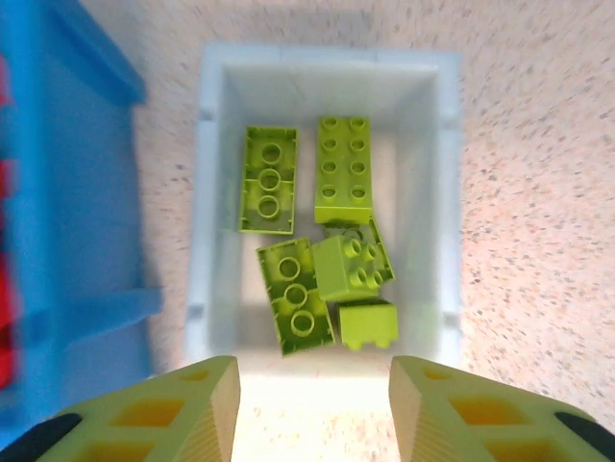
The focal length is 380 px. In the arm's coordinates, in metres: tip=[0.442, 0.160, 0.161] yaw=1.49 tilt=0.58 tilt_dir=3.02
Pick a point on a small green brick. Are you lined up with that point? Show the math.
Small green brick: at (302, 318)
Where the gripper would land: (307, 321)
Error right in the picture ≈ -0.003 m
Error up in the picture ≈ 0.002 m
Picture right, in the arm's axes = (cos(yaw), sin(yaw)) = (cos(1.49), sin(1.49)) = (0.081, 0.997)
Picture up, in the arm's axes = (-sin(yaw), cos(yaw)) = (-0.997, 0.081)
Move = error right × picture right + error up × picture up = -0.003 × (0.081, 0.997) + 0.002 × (-0.997, 0.081) = (-0.002, -0.003) m
Goal = tip + move = (0.442, 0.160) + (-0.002, -0.003) = (0.440, 0.157) m
Distance to move = √((-0.002)² + (-0.003)²) = 0.004 m
Lined up (within 0.02 m)? 0.004 < 0.02, so yes
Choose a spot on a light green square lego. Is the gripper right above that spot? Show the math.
Light green square lego: at (347, 273)
Where the gripper would land: (307, 321)
Error right in the picture ≈ 0.020 m
Error up in the picture ≈ 0.027 m
Picture right, in the arm's axes = (cos(yaw), sin(yaw)) = (cos(1.49), sin(1.49)) = (0.081, 0.997)
Picture up, in the arm's axes = (-sin(yaw), cos(yaw)) = (-0.997, 0.081)
Move = error right × picture right + error up × picture up = 0.020 × (0.081, 0.997) + 0.027 × (-0.997, 0.081) = (-0.025, 0.022) m
Goal = tip + move = (0.442, 0.160) + (-0.025, 0.022) = (0.417, 0.182) m
Distance to move = √((-0.025)² + 0.022²) = 0.033 m
Lined up (within 0.02 m)? 0.033 ≥ 0.02, so no
